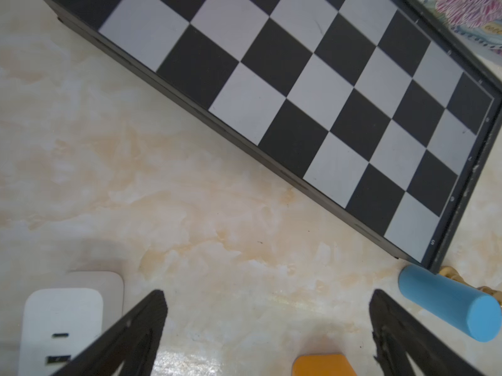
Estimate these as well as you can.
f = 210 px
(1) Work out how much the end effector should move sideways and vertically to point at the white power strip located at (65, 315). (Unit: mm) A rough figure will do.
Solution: 117 left and 31 down
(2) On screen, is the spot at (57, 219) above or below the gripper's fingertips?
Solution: above
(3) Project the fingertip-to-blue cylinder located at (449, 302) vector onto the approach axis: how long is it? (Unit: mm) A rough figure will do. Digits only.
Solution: 35
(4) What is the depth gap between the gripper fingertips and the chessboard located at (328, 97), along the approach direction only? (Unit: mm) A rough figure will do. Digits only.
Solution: 91
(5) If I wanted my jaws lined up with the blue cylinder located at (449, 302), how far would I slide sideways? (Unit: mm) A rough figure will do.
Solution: 128 right
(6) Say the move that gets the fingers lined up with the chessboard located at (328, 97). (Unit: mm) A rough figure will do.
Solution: 41 right and 72 up
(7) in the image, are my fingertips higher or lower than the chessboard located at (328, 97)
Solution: lower
